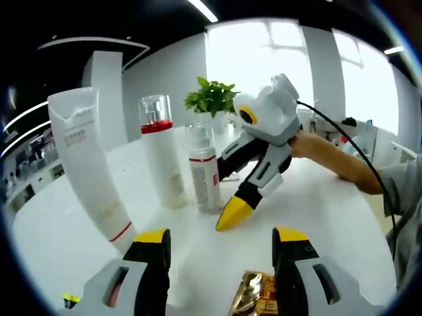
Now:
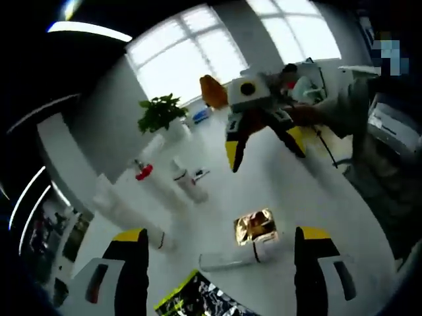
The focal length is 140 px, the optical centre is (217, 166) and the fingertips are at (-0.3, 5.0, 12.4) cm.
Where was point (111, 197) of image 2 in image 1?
[78, 121]
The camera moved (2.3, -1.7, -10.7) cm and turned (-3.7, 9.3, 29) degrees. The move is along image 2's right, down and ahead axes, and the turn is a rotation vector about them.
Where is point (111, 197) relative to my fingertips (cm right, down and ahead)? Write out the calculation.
In image 1: (78, 121)
Lens distortion: too large to triangulate
Depth by eye ~ 16.1 cm
Right of the camera ~ -16.0 cm
Down from the camera ~ 4.6 cm
From the fingertips = (right, down, depth) - fingertips = (-16.0, 4.6, 16.1) - (-0.3, 5.0, 12.4) = (-15.7, -0.4, 3.7) cm
Is that point where the fingertips would close? no
